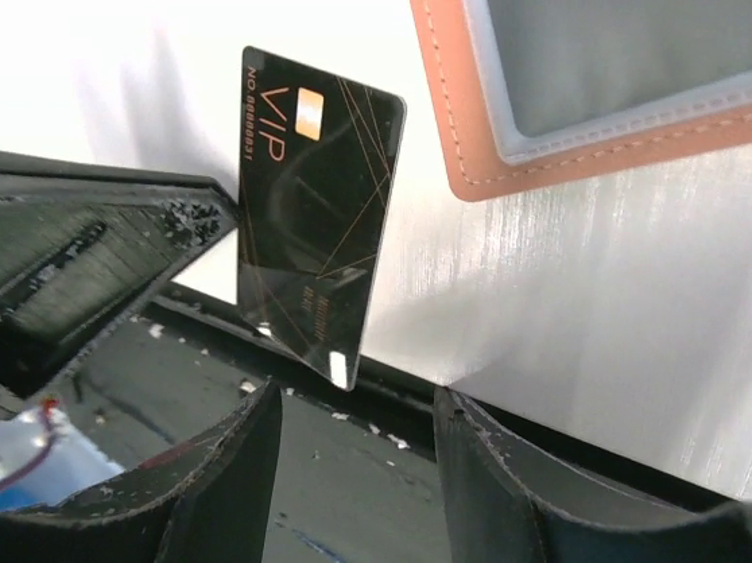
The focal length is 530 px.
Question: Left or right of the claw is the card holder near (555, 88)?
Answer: Right

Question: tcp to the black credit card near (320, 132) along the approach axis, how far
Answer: Roughly 40 mm

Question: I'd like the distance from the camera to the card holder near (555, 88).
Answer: Roughly 86 mm

